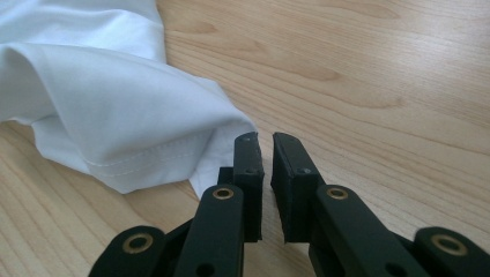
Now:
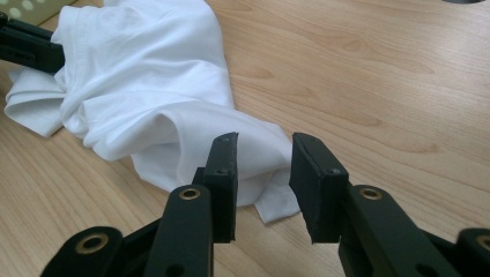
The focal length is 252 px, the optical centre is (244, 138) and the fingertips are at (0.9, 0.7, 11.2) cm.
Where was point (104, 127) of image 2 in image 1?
out of view
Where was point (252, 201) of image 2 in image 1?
[186, 175]
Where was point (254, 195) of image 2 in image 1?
[189, 167]
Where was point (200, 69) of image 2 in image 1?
[123, 21]
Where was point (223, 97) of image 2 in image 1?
[151, 52]
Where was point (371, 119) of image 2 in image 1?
[328, 73]
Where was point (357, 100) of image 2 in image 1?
[313, 52]
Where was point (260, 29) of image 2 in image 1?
out of view
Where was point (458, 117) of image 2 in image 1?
[426, 65]
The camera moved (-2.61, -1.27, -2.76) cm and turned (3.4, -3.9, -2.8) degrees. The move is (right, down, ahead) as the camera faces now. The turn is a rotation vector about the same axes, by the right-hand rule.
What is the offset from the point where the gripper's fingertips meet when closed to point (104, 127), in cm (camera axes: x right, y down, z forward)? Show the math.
Same point in image 1: out of view, so can't triangulate
Estimated depth ≈ 14.4 cm
Right of the camera = (x - centre x) × depth / focal length = (104 - 244) × 14.4 / 252 = -8.0 cm
Down from the camera = (y - centre y) × depth / focal length = (127 - 138) × 14.4 / 252 = -0.6 cm
Offset = (right, down, depth) - fingertips = (-8.0, -0.6, 14.4) - (0.9, 0.7, 11.2) = (-8.9, -1.3, 3.2) cm
If I closed now, would that point be between the fingertips? no
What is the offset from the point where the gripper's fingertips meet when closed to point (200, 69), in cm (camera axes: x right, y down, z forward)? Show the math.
Same point in image 1: (123, 21)
Lens distortion: small
Without the rotation = (123, 21) rotated by (-3.4, 3.9, 2.8) degrees = (151, 37)
Parallax in x = 151 - 200 = -49 px
Pixels from centre = 151 - 244 = -93 px
Depth = (focal length × move right - pixels from centre × move ahead) / parallax = (252 × (-2.61) - (-93) × (-2.76)) / (-49) = (-657.72 - 256.68) / (-49) = -914.4 / (-49) = 18.7 cm
Right of the camera = (x - centre x) × depth / focal length = (200 - 244) × 18.7 / 252 = -3.3 cm
Down from the camera = (y - centre y) × depth / focal length = (69 - 138) × 18.7 / 252 = -5.1 cm
Offset = (right, down, depth) - fingertips = (-3.3, -5.1, 18.7) - (0.9, 0.7, 11.2) = (-4.2, -5.8, 7.5) cm
If I closed now, would that point be between the fingertips? no
